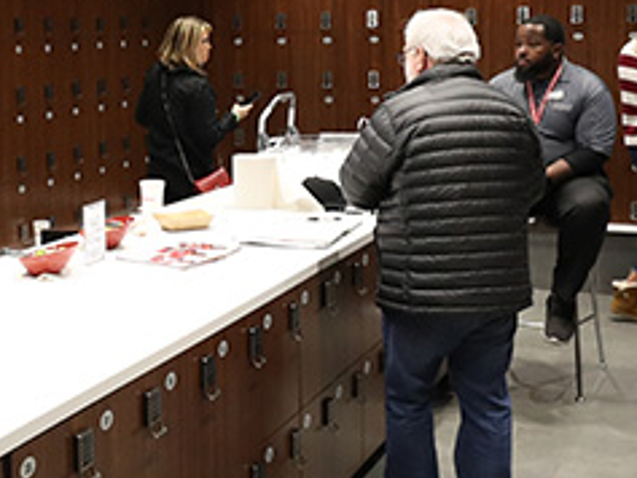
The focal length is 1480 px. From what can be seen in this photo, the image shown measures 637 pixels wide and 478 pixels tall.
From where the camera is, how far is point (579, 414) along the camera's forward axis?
612cm

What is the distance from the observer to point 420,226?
13.4 feet

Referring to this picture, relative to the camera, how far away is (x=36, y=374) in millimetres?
2898

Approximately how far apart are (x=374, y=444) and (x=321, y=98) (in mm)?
5039

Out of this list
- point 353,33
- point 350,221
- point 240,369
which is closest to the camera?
point 240,369

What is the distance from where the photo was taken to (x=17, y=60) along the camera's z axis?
8.75m

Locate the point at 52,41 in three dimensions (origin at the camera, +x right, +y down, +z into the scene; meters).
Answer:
(-1.67, -1.24, 9.13)

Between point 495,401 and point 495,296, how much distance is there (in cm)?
36

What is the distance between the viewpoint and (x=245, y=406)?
3.83m

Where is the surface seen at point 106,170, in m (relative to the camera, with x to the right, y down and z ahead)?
(-1.44, -0.46, 9.90)

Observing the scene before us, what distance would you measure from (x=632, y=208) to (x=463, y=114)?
17.8 feet

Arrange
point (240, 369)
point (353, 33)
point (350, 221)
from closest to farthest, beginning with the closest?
point (240, 369), point (350, 221), point (353, 33)

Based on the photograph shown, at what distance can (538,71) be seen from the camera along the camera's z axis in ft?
21.3

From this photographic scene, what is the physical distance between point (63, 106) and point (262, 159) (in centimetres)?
411

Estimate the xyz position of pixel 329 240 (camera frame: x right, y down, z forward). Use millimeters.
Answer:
(25, 4, 4711)

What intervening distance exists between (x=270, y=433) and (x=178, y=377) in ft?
2.48

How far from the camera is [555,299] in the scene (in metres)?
6.37

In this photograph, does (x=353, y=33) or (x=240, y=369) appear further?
(x=353, y=33)

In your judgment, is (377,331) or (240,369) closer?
(240,369)

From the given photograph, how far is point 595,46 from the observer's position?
30.5 feet

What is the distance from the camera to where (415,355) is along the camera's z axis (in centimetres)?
424

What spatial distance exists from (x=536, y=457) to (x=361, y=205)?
1.67m

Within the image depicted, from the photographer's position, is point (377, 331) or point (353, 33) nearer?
point (377, 331)
